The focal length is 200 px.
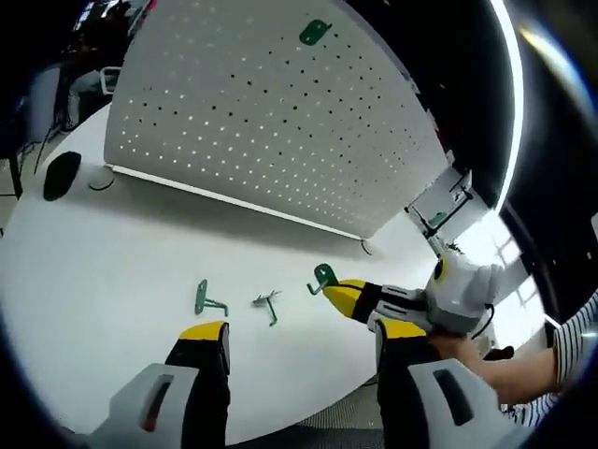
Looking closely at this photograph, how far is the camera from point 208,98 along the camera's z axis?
0.201m

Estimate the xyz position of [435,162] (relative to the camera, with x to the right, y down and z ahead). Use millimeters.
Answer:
(362, -182, 416)

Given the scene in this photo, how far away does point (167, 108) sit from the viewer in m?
0.187

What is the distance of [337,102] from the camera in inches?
10.04

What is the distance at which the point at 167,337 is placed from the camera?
0.155 metres

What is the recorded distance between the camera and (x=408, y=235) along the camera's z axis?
118.8 cm

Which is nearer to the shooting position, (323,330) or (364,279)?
(323,330)

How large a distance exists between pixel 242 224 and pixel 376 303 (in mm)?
253

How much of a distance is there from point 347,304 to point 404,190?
0.405 m

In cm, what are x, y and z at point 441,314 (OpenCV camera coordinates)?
(13.2, 7.9, 13.8)

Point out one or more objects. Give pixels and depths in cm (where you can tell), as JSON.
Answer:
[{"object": "white pegboard", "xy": [262, 112], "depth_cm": 24.3}, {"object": "black mouse", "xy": [61, 174]}, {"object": "green hook", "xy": [315, 33]}]

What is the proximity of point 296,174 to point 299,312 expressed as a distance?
9.37 inches

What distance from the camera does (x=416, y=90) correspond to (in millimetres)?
2205

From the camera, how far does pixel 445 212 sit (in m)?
1.720

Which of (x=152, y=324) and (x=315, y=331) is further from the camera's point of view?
(x=315, y=331)

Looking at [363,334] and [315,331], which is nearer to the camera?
[315,331]

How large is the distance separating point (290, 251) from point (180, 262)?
0.668ft

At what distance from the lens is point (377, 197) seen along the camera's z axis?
46.6 cm
